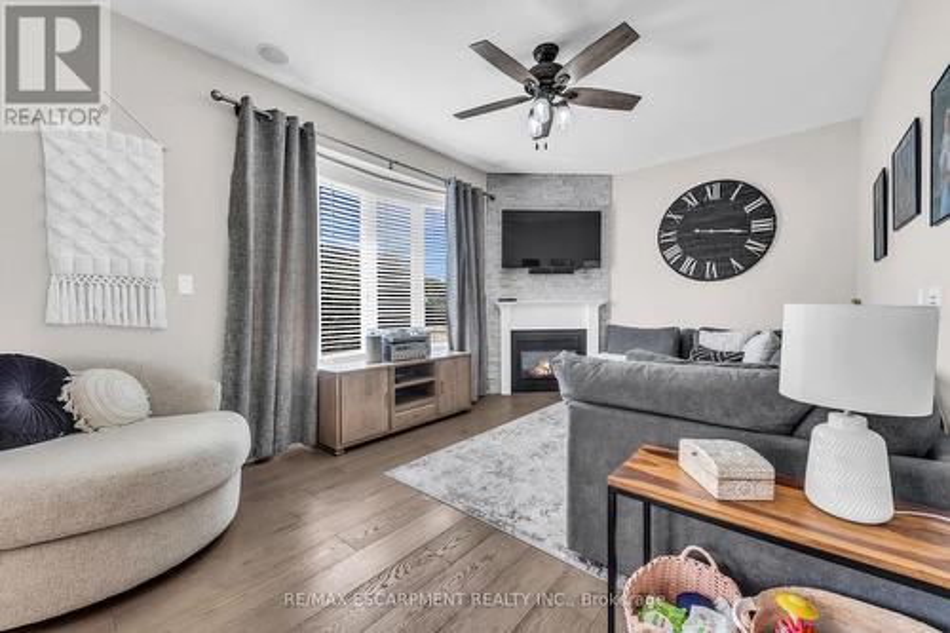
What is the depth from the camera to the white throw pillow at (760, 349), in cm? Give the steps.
Edges: (743, 347), (779, 347)
True span parallel to the image plane ≈ 28.7 cm
Apparent span = 779 - 743 = 36 px
Focal length ≈ 400 px
Distance = focal length · true span / apparent span = 400 · 28.7 / 36 = 318.9 cm
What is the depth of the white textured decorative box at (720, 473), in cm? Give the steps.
Edges: (678, 465), (774, 468)
True span parallel to the image plane ≈ 24.9 cm
Apparent span = √((774 - 678)² + (468 - 465)²) = 96 px
Distance = focal length · true span / apparent span = 400 · 24.9 / 96 = 103.8 cm
